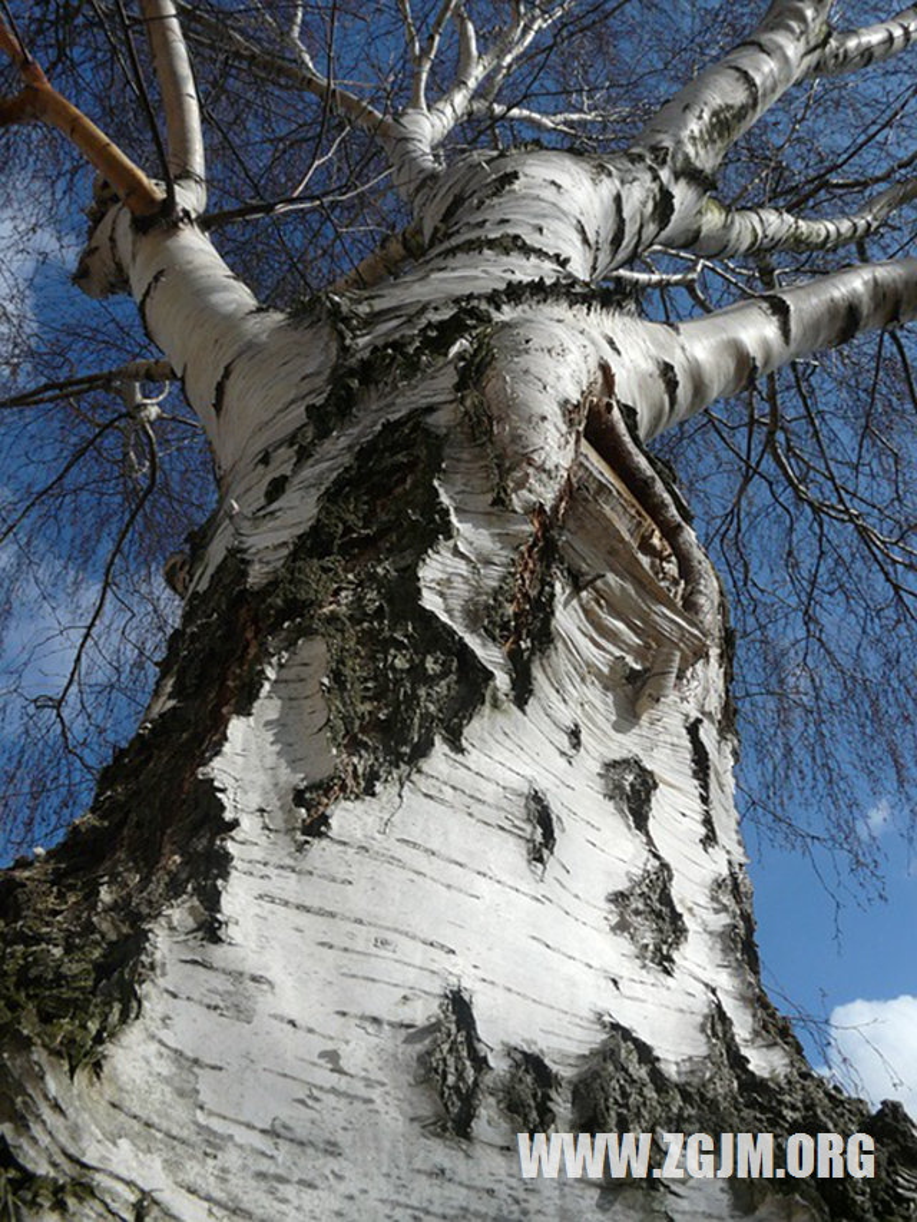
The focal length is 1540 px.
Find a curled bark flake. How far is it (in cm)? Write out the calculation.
Location: (457, 1062)
Endpoints: (454, 989), (460, 1136)
Size in pixels = √((460 - 454)² + (1136 - 989)²) = 147 px
Physical size ≈ 10.0 cm
Depth = focal length × physical size / size in pixels = 1540 × 10.0 / 147 = 104.8 cm
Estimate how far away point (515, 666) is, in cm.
132.3
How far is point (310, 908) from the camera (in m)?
1.09
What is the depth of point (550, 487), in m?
1.47
